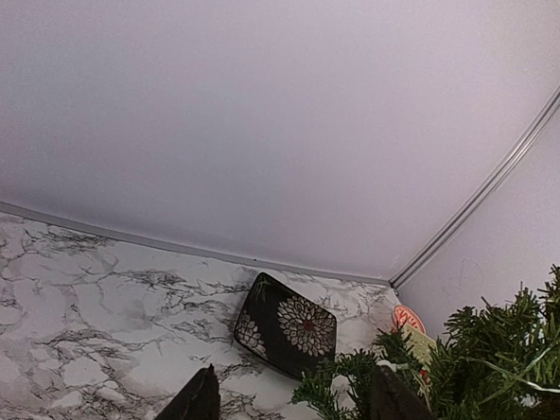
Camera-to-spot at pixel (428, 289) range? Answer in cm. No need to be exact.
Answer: 92 centimeters
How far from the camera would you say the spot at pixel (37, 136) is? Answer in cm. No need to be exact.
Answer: 38 centimeters
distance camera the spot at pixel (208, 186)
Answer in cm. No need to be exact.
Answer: 55 centimeters
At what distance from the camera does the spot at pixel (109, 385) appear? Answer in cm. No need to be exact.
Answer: 31 centimeters
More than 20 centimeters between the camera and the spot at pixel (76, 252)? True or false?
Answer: True
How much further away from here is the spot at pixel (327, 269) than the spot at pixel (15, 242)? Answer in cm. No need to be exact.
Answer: 47 centimeters
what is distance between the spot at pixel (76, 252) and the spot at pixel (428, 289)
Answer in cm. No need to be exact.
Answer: 95 centimeters
